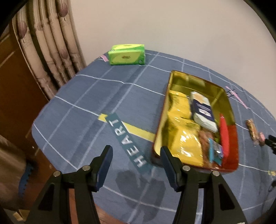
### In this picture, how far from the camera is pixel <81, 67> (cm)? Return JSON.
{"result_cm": 71.2}

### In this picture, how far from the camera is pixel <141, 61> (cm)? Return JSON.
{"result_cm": 34.7}

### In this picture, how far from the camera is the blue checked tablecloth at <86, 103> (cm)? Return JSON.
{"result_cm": 25.9}

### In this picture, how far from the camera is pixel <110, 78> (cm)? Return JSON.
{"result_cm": 31.5}

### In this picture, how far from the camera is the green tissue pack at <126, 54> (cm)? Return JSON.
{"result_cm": 32.7}

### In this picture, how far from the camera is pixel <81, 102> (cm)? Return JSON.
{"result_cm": 26.4}

